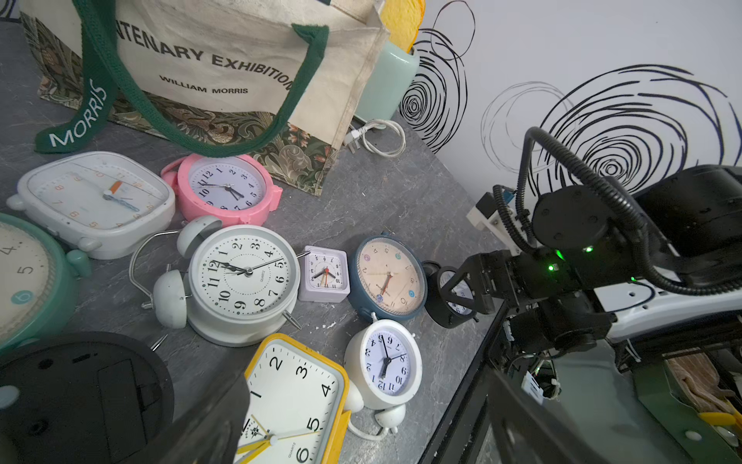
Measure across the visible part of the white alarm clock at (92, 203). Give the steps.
Real span ≈ 9.9 cm
Opposite edges: (68, 243), (122, 155)
Span in pixels = √((122 - 68)² + (243 - 155)²) = 103 px
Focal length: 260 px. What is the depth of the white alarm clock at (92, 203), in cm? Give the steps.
Distance from the camera = focal length · real span / span in pixels = 260 · 9.9 / 103 = 25.0 cm
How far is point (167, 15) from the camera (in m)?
0.21
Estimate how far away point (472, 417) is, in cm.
35.6
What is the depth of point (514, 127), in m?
0.64
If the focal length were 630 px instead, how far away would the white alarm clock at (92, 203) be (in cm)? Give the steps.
Distance from the camera = focal length · real span / span in pixels = 630 · 9.9 / 103 = 60.6 cm
